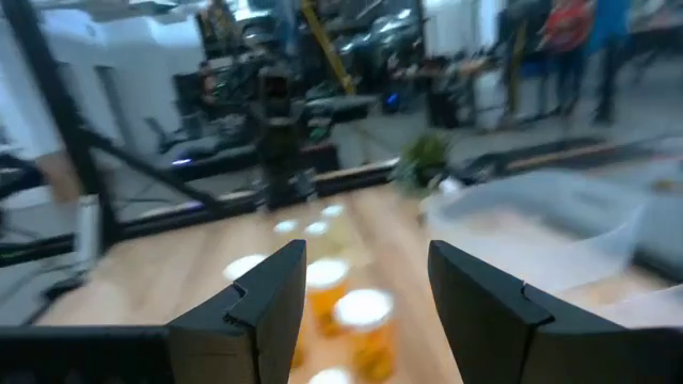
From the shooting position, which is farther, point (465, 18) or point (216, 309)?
point (465, 18)

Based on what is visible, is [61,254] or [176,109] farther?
[176,109]

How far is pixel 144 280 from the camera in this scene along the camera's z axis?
52.9 centimetres

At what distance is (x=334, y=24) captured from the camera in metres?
4.133

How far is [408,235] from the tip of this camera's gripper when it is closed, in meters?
0.430

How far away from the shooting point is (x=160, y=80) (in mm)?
3867

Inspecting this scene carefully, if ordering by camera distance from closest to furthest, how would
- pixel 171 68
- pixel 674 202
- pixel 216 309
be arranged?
pixel 216 309, pixel 674 202, pixel 171 68

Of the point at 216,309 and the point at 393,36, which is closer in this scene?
the point at 216,309

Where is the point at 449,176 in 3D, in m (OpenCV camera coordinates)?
(0.204, -0.034, 0.647)

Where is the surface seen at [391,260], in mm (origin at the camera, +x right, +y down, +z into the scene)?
(68, 89, 466)

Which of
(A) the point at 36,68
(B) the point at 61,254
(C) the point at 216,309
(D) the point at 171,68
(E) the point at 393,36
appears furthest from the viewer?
(E) the point at 393,36

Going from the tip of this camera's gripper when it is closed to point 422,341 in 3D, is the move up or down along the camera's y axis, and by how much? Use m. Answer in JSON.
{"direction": "down", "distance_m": 0.120}

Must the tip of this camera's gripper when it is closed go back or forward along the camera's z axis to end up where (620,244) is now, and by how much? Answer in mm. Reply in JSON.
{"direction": "forward", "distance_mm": 237}

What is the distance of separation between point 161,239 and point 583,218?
705 millimetres

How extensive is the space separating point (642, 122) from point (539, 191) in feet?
14.442

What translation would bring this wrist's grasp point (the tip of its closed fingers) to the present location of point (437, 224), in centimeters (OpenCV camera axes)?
(10.0, 1.6, 28.9)

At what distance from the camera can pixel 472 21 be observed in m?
4.048

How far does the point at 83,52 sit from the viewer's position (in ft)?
11.805

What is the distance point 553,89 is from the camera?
155.73 inches

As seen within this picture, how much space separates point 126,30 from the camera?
3.645m

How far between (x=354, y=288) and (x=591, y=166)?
316.4cm

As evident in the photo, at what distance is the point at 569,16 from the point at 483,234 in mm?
4298

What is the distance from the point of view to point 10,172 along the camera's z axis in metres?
0.824

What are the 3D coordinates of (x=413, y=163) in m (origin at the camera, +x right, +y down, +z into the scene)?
(0.139, -0.060, 0.663)

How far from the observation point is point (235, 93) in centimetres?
53.8

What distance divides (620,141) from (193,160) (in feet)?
12.687

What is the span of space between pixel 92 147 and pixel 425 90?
14.106 feet
